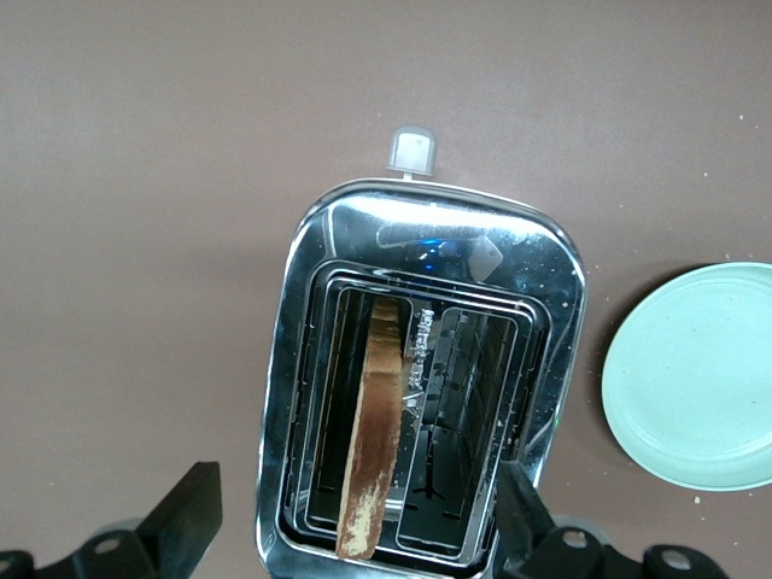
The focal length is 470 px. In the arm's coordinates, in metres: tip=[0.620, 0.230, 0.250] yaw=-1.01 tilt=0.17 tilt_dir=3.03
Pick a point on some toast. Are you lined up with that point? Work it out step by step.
Toast: pixel (373, 434)
Spot straight below the gripper: (374, 422)
Error right in the image: about 0.000 m
Error up in the image: about -0.004 m
Image right, in the arm's axes = (cos(yaw), sin(yaw)) = (cos(-1.01), sin(-1.01)) = (0.532, -0.847)
Image up, in the arm's axes = (-sin(yaw), cos(yaw)) = (0.847, 0.532)
Move = error right * image right + error up * image up = 0.000 * (0.532, -0.847) + (-0.004) * (0.847, 0.532) = (-0.003, -0.002) m
Target = tip + move = (0.620, 0.230) + (-0.003, -0.002) = (0.617, 0.228) m
Distance to move = sqrt((-0.003)^2 + (-0.002)^2) = 0.004 m
Lined up (within 0.02 m)? 0.004 < 0.02, so yes
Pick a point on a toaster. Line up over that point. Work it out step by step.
Toaster: pixel (416, 385)
Spot straight below the gripper: (374, 422)
Error right in the image: about 0.016 m
Error up in the image: about 0.001 m
Image right, in the arm's axes = (cos(yaw), sin(yaw)) = (cos(-1.01), sin(-1.01)) = (0.532, -0.847)
Image up, in the arm's axes = (-sin(yaw), cos(yaw)) = (0.847, 0.532)
Move = error right * image right + error up * image up = 0.016 * (0.532, -0.847) + 0.001 * (0.847, 0.532) = (0.009, -0.013) m
Target = tip + move = (0.620, 0.230) + (0.009, -0.013) = (0.629, 0.217) m
Distance to move = sqrt(0.009^2 + (-0.013)^2) = 0.016 m
Lined up already (within 0.02 m)? 0.016 < 0.02, so yes
